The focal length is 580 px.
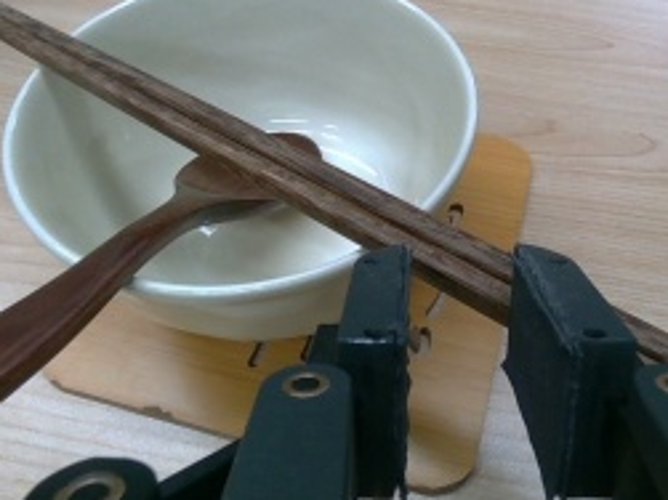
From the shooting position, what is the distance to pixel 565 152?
22.6 cm

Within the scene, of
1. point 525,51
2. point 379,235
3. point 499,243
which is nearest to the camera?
point 379,235

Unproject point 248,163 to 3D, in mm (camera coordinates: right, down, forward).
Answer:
(-18, -19, 132)

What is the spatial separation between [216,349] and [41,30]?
0.103 metres

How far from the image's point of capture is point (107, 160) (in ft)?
0.607

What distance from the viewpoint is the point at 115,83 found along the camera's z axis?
16.0cm

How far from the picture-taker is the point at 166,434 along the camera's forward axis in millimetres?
179

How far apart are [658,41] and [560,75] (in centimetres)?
5.9

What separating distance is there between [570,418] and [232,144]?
3.77 inches

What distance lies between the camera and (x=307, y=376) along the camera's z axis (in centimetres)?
7.3

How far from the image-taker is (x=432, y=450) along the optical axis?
0.537 ft

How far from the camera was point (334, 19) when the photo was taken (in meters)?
0.192

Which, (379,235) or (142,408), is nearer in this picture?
(379,235)

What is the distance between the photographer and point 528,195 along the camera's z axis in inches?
8.49

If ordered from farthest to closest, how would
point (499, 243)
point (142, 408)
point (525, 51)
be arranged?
1. point (525, 51)
2. point (499, 243)
3. point (142, 408)

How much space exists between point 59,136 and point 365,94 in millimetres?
94

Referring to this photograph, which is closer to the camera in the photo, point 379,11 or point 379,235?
point 379,235

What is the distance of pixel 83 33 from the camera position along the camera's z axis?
0.177m

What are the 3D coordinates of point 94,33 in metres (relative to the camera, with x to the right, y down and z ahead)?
(-0.069, -0.063, 0.179)

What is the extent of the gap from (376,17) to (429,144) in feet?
0.145

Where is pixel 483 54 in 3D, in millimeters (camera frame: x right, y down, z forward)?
(70, -92, 264)

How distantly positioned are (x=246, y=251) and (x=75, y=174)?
0.196 ft

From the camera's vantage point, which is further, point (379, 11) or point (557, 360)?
point (379, 11)
